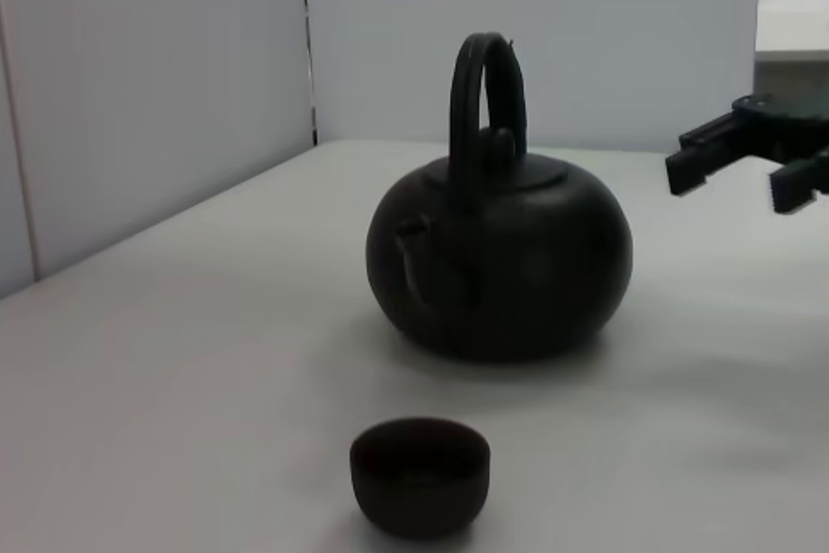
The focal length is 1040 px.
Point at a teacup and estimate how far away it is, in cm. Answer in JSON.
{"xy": [418, 473], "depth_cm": 39.2}
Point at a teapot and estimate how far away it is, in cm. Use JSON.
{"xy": [502, 255], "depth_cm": 47.1}
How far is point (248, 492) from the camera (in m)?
0.41
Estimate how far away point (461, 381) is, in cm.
49.6
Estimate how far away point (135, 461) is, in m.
0.45
